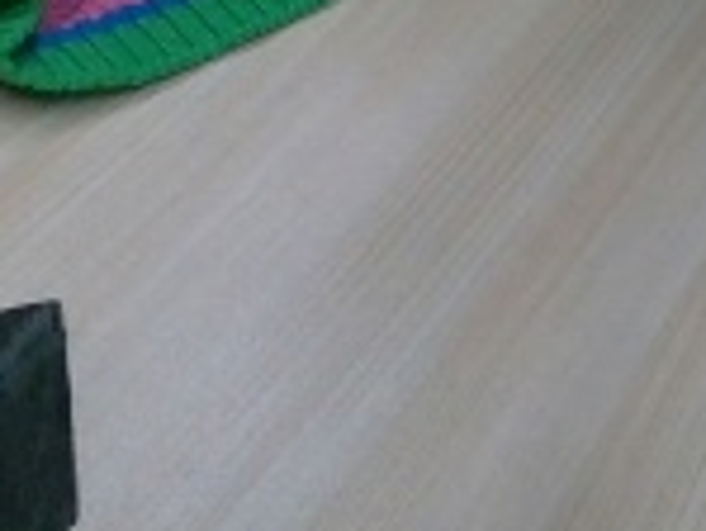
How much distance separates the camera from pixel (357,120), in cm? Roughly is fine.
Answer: roughly 21 centimeters
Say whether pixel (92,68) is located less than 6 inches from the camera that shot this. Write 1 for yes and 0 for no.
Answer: 0
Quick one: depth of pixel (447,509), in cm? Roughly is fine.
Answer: roughly 16 centimeters
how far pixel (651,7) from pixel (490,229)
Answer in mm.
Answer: roughly 82 millimeters
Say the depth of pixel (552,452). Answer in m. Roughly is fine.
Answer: roughly 0.17 meters
